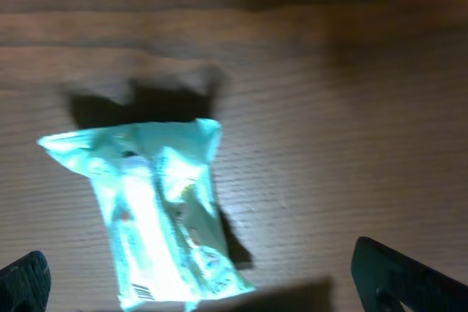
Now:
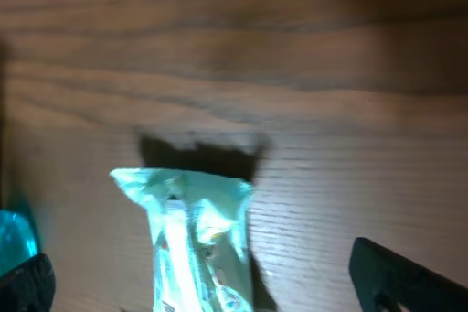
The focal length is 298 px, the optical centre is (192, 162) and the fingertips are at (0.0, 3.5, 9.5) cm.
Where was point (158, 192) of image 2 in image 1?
[107, 153]
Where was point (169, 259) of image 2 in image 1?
[134, 230]
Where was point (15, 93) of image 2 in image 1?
out of view
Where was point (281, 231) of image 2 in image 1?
[248, 174]
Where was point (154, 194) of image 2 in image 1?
[102, 157]
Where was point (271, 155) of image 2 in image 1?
[227, 91]
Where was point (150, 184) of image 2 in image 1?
[94, 147]
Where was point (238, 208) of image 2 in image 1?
[206, 151]
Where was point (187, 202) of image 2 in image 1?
[148, 155]
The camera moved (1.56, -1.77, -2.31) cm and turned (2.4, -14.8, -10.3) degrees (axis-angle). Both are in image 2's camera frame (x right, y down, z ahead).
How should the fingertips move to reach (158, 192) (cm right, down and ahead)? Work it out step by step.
Match in image 1: (107, 153)
Lens distortion: small
With the camera's turn undone = (107, 153) rotated by (-2.4, 14.8, 10.3) degrees = (188, 158)
Disparity in y = 158 - 192 = -34 px
Pixels from centre = 158 - 162 = -4 px
Depth = (focal length * move down - pixels from centre * move ahead) / disparity = (298 * (-1.77) - (-4) * (-2.31)) / (-34) = (-527.46 - 9.24) / (-34) = -536.7 / (-34) = 15.8 cm
Right of the camera = (x - centre x) * depth / focal length = (158 - 192) * 15.8 / 298 = -1.8 cm
Down from the camera = (y - centre y) * depth / focal length = (192 - 162) * 15.8 / 298 = 1.6 cm
Offset = (right, down, depth) - fingertips = (-1.8, 1.6, 15.8) - (0.0, 3.5, 9.5) = (-1.8, -1.9, 6.3) cm
If I closed now, would that point be between the fingertips? no
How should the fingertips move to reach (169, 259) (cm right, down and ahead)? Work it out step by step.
Match in image 1: (134, 230)
Lens distortion: small
With the camera's turn undone = (134, 230) rotated by (-2.4, 14.8, 10.3) degrees = (199, 237)
Disparity in x = 199 - 169 = 30 px
Pixels from centre = 199 - 192 = 7 px
Depth = (focal length * move right - pixels from centre * move ahead) / disparity = (298 * 1.56 - 7 * (-2.31)) / 30 = (464.88 - (-16.17)) / 30 = 481.05 / 30 = 16.0 cm
Right of the camera = (x - centre x) * depth / focal length = (169 - 192) * 16.0 / 298 = -1.2 cm
Down from the camera = (y - centre y) * depth / focal length = (259 - 162) * 16.0 / 298 = 5.2 cm
Offset = (right, down, depth) - fingertips = (-1.2, 5.2, 16.0) - (0.0, 3.5, 9.5) = (-1.2, 1.7, 6.5) cm
If I closed now, would that point be between the fingertips? no
